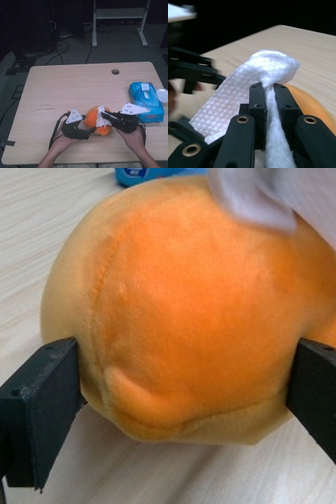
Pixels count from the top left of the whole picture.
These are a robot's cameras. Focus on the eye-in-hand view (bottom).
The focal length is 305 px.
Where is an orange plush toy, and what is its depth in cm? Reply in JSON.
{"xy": [196, 308], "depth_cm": 8.0}
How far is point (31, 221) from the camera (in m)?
0.29
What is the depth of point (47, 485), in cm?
14.6
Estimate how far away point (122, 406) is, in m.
0.08
